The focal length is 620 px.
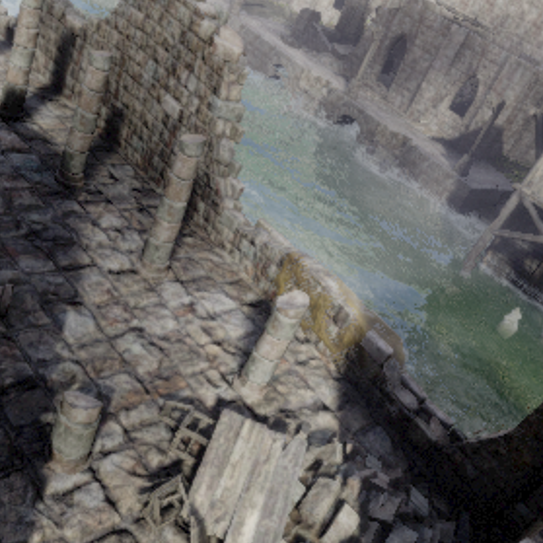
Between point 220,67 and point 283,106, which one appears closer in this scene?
point 220,67

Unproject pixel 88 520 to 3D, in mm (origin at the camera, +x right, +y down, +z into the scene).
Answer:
(-2464, 3354, 8353)

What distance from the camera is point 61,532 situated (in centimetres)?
806

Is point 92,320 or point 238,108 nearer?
point 92,320

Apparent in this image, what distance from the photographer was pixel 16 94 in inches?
658

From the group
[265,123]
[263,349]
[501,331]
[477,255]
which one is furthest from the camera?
[265,123]

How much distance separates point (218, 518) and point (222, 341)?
4.51 m

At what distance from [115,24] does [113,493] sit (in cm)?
1353

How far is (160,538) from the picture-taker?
28.0 ft

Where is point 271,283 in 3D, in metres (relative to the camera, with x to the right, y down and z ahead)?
(0.00, 0.27, 14.62)

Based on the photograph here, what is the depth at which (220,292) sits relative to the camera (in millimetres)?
14179

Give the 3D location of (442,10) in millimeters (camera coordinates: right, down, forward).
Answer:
(16606, -25279, 60683)

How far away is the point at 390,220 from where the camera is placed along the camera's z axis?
32.0 meters

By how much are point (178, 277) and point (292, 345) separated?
3001mm

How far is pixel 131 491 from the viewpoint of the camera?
900 cm

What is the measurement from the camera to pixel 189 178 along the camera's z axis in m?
12.4

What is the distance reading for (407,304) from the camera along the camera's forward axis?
25.1 m

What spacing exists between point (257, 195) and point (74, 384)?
19.1m

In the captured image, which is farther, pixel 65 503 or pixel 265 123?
pixel 265 123

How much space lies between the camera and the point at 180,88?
16070 mm

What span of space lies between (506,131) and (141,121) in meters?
32.3

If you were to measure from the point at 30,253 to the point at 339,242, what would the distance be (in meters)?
17.0

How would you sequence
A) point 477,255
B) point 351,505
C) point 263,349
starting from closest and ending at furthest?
point 351,505 → point 263,349 → point 477,255
